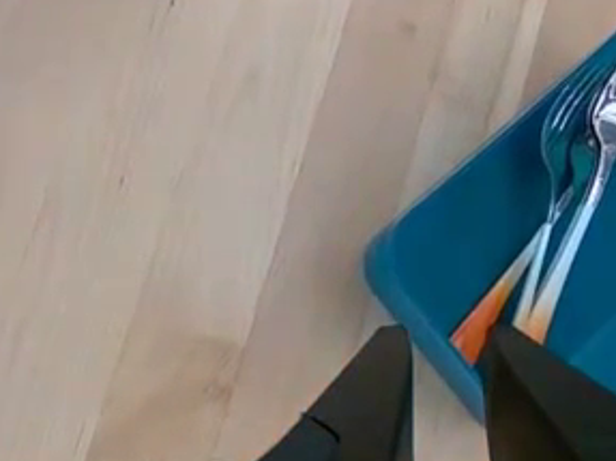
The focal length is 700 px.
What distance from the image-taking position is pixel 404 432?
0.246 feet

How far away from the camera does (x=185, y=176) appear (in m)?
0.299

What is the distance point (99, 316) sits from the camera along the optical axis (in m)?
0.286

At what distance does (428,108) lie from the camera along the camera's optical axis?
0.326 m

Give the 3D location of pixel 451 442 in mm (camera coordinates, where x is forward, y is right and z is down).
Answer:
(311, 66, 97)

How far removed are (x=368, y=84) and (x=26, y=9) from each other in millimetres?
145

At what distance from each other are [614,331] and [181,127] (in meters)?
0.224

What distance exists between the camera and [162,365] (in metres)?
0.289

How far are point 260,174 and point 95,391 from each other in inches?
4.38

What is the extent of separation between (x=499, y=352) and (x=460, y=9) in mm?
278

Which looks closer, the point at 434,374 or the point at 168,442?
the point at 168,442

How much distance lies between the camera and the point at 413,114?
0.324 metres

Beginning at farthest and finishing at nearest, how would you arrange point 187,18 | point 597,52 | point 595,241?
point 595,241 → point 187,18 → point 597,52

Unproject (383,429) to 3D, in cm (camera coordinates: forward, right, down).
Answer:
(7.0, 0.8, 2.0)

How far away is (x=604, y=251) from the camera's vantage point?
33.5 centimetres

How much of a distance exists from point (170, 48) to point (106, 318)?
0.116 metres

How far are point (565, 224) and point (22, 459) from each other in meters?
0.252

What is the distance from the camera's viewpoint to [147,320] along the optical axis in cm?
29.0

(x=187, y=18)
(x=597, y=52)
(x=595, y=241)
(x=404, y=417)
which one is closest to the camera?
(x=404, y=417)

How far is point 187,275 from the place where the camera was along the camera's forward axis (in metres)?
0.295

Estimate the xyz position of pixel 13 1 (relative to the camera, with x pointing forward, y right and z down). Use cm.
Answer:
(29.3, -11.7, -9.2)

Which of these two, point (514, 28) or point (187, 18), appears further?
point (514, 28)
